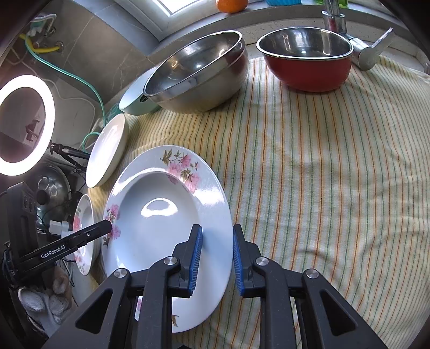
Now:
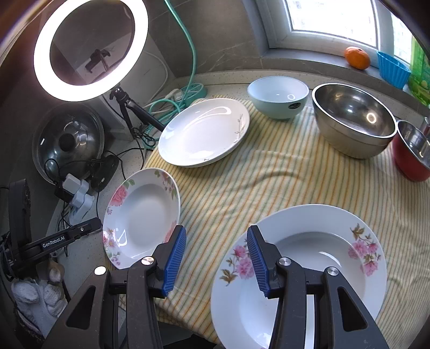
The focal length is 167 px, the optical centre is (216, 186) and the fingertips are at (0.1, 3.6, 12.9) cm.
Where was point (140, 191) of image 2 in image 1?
[86, 214]
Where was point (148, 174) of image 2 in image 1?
[84, 201]
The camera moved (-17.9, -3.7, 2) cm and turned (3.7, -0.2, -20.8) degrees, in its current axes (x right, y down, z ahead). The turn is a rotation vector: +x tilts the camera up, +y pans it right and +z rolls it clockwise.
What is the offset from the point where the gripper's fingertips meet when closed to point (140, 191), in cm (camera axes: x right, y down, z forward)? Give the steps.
Same point in image 1: (86, 214)
Lens distortion: too large to triangulate
Depth by eye ~ 28.4 cm
Right of the camera ~ -13.8 cm
Down from the camera ~ 1.0 cm
Offset = (right, down, depth) - fingertips = (-13.8, 1.0, 28.4) - (0.1, 3.6, 12.9) = (-13.9, -2.6, 15.5) cm
Between the fingers? no
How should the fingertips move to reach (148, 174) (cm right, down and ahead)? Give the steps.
Same point in image 1: (84, 201)
Lens distortion: too large to triangulate
Depth by eye ~ 27.6 cm
Right of the camera ~ -11.9 cm
Down from the camera ~ -2.1 cm
Offset = (right, down, depth) - fingertips = (-11.9, -2.1, 27.6) - (0.1, 3.6, 12.9) = (-12.0, -5.7, 14.7) cm
Between the fingers? no
